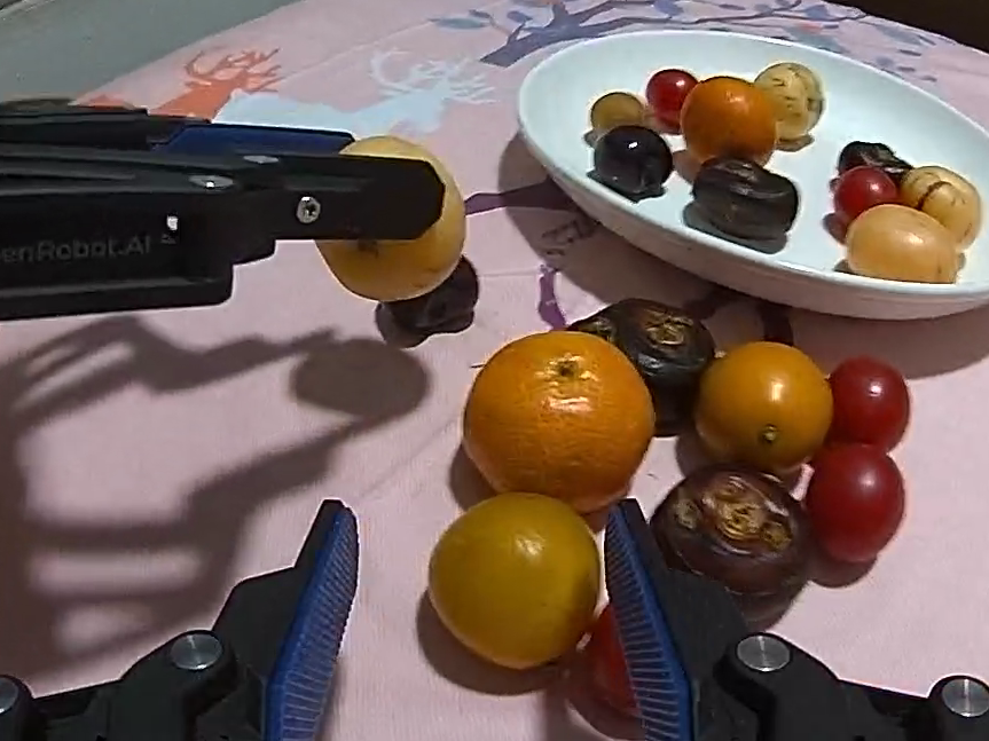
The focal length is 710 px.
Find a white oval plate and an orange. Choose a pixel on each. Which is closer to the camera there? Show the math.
White oval plate: at (865, 105), depth: about 35.0 cm
Orange: at (559, 410), depth: about 15.7 cm
Depths: 15.7 < 35.0
Closer: orange
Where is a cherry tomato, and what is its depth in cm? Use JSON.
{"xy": [858, 493], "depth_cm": 15.2}
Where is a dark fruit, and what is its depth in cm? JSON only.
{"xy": [667, 343], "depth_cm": 19.8}
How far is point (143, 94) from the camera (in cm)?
39.9
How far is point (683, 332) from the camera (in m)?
0.203
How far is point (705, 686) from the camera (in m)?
0.074
